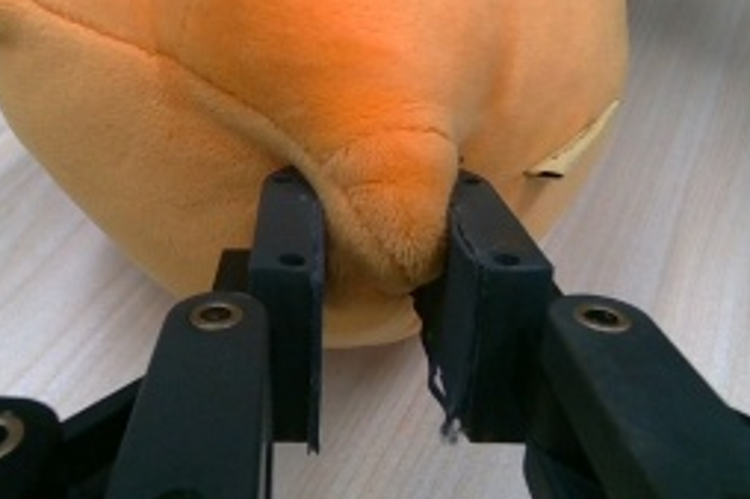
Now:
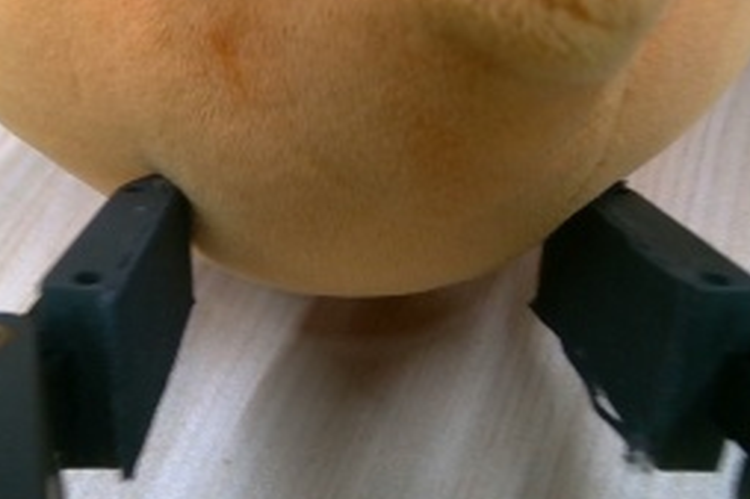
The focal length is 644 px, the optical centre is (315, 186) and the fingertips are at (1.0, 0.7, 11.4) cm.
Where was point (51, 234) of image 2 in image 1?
[17, 231]
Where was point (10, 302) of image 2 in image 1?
out of view
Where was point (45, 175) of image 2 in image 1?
[19, 181]
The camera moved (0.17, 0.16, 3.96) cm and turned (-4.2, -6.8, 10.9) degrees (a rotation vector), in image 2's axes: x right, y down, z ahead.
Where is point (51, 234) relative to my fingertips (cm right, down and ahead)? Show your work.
Same point in image 1: (17, 231)
Lens distortion: small
With the camera's turn undone = (17, 231) rotated by (4.2, 6.8, -10.9) degrees = (115, 229)
Disparity in x = 115 − 51 = 64 px
Pixels from centre = 115 − 315 = -200 px
Depth = (focal length × move right − pixels from centre × move ahead) / disparity = (644 × 0.17 − (-200) × 3.96) / 64 = (109.48 − (-792)) / 64 = 901.48 / 64 = 14.1 cm
Right of the camera = (x − centre x) × depth / focal length = (51 − 315) × 14.1 / 644 = -5.8 cm
Down from the camera = (y − centre y) × depth / focal length = (234 − 186) × 14.1 / 644 = 1.1 cm
Offset = (right, down, depth) − fingertips = (-5.8, 1.1, 14.1) − (1.0, 0.7, 11.4) = (-6.8, 0.4, 2.7) cm
Would closing now pinch that exact spot? no
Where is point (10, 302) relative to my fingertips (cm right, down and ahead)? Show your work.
Same point in image 1: out of view, so can't triangulate
Depth by eye ≈ 13.9 cm
Right of the camera = (x − centre x) × depth / focal length = (10 − 315) × 13.9 / 644 = -6.6 cm
Down from the camera = (y − centre y) × depth / focal length = (302 − 186) × 13.9 / 644 = 2.5 cm
Offset = (right, down, depth) − fingertips = (-6.6, 2.5, 13.9) − (1.0, 0.7, 11.4) = (-7.6, 1.8, 2.5) cm
Would closing now pinch that exact spot? no
